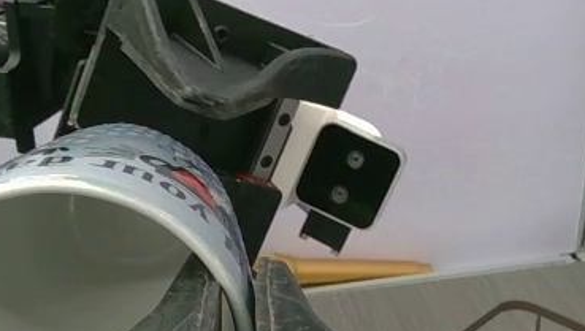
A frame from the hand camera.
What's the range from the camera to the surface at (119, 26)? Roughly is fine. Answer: roughly 23 cm
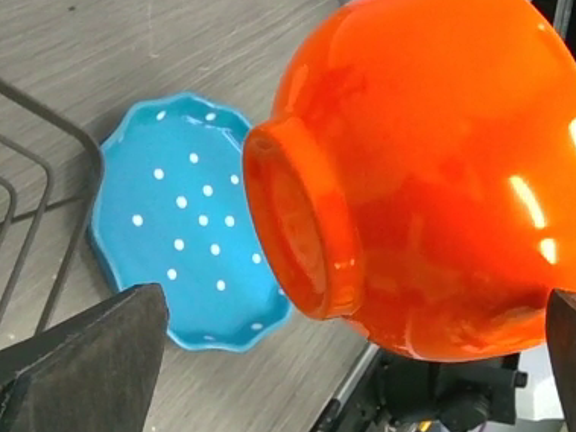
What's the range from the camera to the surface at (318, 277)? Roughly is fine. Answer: roughly 16 cm
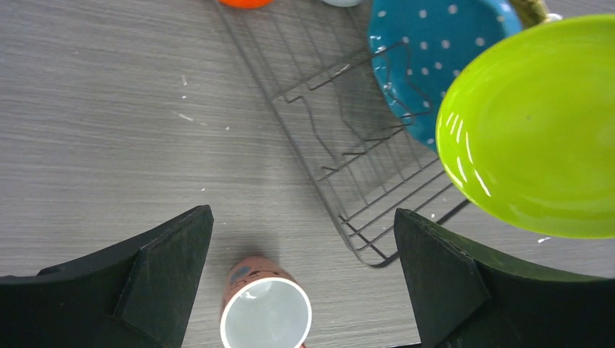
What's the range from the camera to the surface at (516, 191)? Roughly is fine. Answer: roughly 24 cm
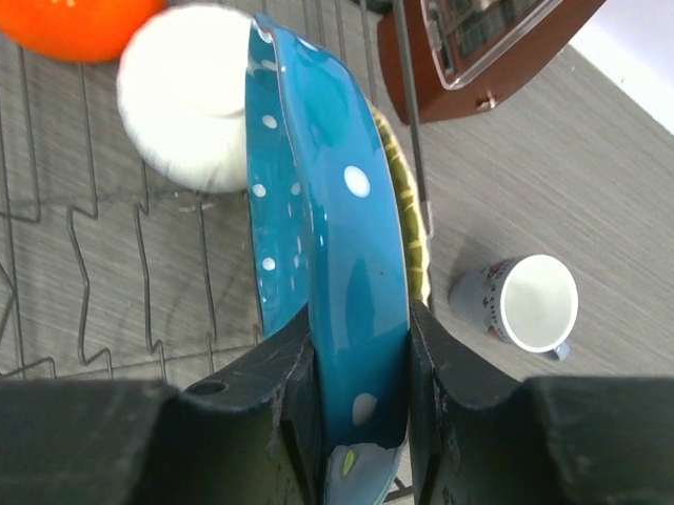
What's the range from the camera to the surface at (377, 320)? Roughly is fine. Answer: roughly 11 cm
